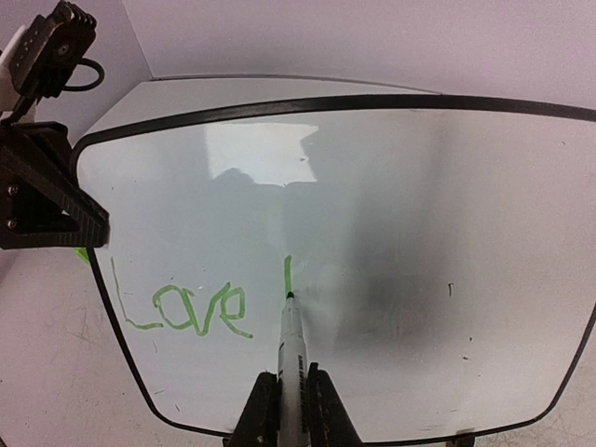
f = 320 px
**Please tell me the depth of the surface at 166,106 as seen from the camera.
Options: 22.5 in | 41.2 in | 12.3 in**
22.5 in

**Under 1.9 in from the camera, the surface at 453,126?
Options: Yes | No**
No

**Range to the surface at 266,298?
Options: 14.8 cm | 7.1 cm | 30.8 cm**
14.8 cm

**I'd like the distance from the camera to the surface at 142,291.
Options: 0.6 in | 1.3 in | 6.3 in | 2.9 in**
6.3 in

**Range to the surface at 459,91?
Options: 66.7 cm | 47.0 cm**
47.0 cm

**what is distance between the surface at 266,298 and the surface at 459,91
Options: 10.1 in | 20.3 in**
20.3 in

